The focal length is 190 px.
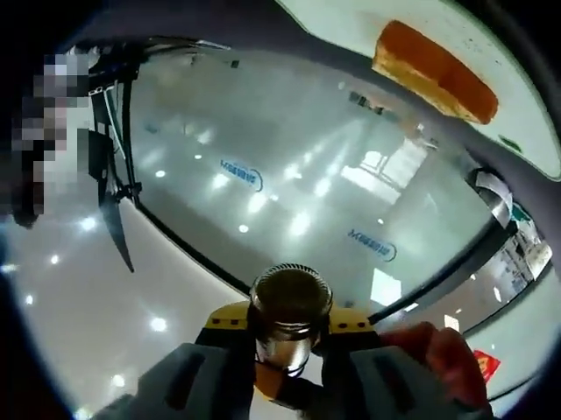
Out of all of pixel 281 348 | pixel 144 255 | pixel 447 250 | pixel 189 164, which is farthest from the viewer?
pixel 144 255

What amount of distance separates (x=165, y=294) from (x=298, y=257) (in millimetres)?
1188

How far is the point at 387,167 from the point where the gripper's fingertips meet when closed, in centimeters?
57.7

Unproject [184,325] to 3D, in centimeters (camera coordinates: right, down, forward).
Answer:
(-82.6, 86.1, 107.1)

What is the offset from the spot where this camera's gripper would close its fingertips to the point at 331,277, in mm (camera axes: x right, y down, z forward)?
(209, 285, 820)

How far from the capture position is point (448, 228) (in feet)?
1.794

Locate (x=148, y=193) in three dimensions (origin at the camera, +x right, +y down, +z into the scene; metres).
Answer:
(-1.384, -0.207, 1.403)

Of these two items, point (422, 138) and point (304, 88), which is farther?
point (304, 88)

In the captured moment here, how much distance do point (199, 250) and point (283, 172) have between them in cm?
117.5

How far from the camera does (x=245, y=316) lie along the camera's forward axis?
0.267 ft

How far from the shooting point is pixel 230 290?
138.4cm

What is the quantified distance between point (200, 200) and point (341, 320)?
1165 millimetres

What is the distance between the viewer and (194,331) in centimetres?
107.5

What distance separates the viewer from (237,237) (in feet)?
3.588

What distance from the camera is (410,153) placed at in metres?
0.497

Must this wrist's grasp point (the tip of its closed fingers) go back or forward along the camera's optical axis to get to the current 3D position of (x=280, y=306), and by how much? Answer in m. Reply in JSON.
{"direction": "back", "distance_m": 0.051}

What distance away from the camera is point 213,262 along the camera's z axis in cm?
147.3

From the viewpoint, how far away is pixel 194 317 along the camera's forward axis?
1.146 m

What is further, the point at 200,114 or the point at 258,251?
the point at 258,251

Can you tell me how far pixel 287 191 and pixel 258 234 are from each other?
1.136 feet

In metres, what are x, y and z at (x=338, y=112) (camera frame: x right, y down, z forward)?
(0.157, -0.338, 0.528)

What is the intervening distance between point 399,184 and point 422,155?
13.6 centimetres

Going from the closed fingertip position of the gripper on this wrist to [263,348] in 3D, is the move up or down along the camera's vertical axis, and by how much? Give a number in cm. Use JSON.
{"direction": "down", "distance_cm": 2.4}

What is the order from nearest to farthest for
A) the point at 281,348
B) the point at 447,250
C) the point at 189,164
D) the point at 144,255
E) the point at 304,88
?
the point at 281,348 < the point at 304,88 < the point at 447,250 < the point at 189,164 < the point at 144,255

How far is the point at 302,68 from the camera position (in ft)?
1.583

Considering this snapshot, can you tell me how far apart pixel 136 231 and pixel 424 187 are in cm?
229.5

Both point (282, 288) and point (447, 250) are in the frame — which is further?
point (447, 250)
